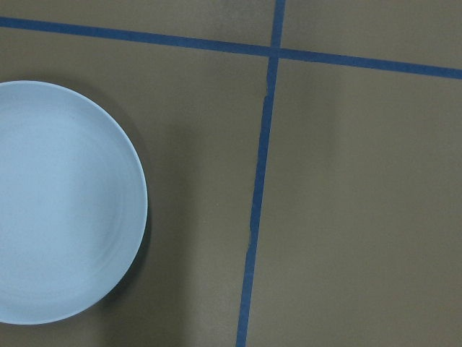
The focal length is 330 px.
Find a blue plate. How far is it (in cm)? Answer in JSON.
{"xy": [58, 203], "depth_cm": 33.6}
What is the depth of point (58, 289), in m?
0.332
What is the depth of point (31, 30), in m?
0.334
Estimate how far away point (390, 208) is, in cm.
34.3
